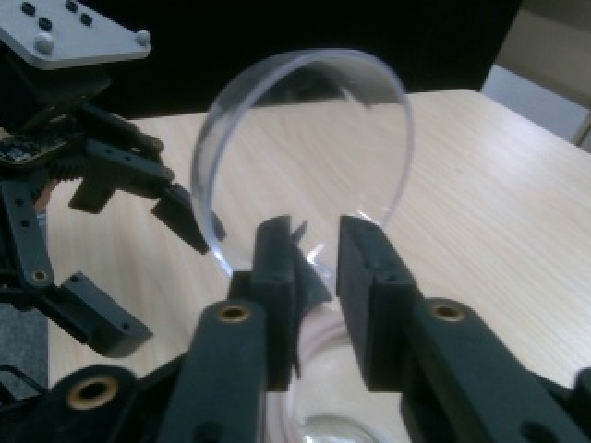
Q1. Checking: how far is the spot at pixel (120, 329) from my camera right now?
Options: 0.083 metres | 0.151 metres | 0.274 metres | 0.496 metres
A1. 0.151 metres

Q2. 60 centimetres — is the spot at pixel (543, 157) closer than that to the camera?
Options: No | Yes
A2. Yes

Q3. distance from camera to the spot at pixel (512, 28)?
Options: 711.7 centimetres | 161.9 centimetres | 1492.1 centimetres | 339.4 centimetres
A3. 161.9 centimetres

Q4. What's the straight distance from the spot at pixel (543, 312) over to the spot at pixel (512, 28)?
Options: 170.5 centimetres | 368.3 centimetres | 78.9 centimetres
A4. 170.5 centimetres

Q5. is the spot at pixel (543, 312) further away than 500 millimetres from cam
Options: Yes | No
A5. No

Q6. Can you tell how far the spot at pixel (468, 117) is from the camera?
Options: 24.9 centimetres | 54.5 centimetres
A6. 54.5 centimetres

